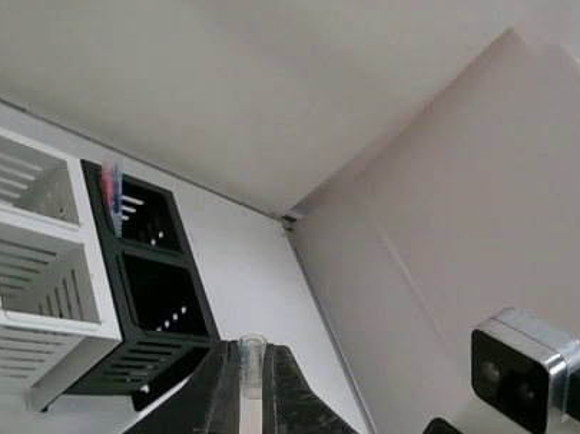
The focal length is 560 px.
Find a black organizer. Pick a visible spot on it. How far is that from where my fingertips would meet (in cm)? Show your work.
Where the fingertips would meet: pixel (255, 354), depth ≈ 14.9 cm
Black organizer: pixel (166, 321), depth ≈ 53.8 cm
Ahead = object depth - fingertip depth = 53.8 - 14.9 = 38.9 cm
Right of the fingertips ≈ -10.0 cm
Down from the fingertips ≈ 1.1 cm
Distance = √(ahead² + right² + down²) = √(38.9² + (-10.0)² + 1.1²) = 40.2 cm
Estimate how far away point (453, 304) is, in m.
0.901
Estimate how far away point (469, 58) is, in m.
0.877
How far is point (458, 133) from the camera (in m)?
0.932
